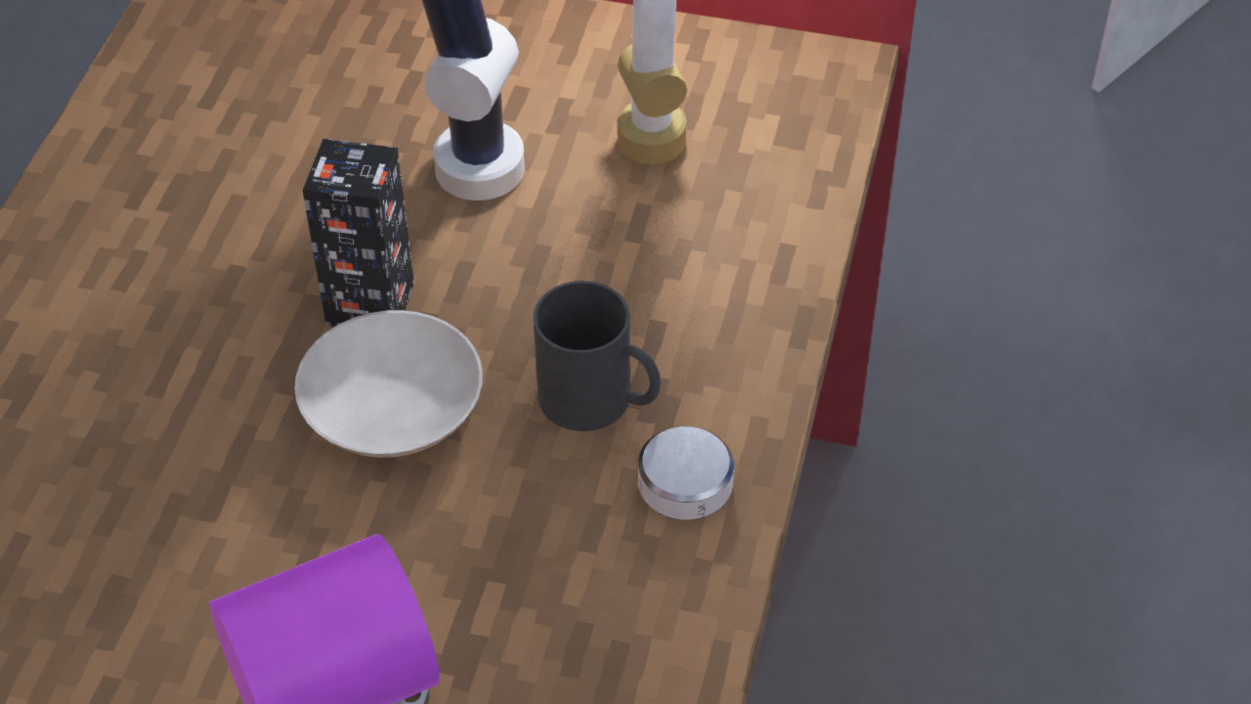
Could you tell me the width of the bowl? -> 0.17 metres
Give me the width of the can, please. -> 0.08 metres
Find the true width of the box. -> 0.09 metres
the depth at the box? -> 1.83 metres
What's the range from the camera to the can? -> 1.78 metres
